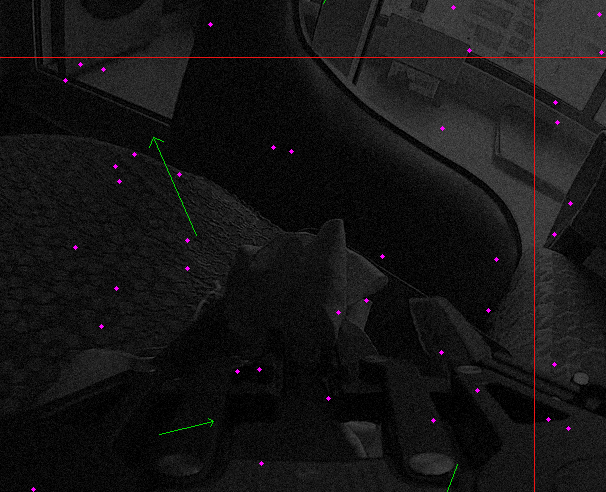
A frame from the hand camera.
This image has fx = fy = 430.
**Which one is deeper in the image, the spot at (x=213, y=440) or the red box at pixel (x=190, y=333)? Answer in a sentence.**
The red box at pixel (x=190, y=333) is the farther one.

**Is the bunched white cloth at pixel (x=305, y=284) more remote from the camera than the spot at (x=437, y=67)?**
No.

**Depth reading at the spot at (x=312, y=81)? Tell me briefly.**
Roughly 595 mm from the viewpoint.

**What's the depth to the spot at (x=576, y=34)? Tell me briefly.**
Around 1640 mm.

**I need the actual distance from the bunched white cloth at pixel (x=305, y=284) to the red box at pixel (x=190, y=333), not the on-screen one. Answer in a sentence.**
It comes to 125 mm.

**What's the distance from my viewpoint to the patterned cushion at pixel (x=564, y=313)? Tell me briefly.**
Around 459 mm.

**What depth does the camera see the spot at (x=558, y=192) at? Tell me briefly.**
About 1664 mm from the camera.

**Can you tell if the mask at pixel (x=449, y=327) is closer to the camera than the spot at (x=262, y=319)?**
No.

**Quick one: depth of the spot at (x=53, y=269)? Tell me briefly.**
Approximately 290 mm.

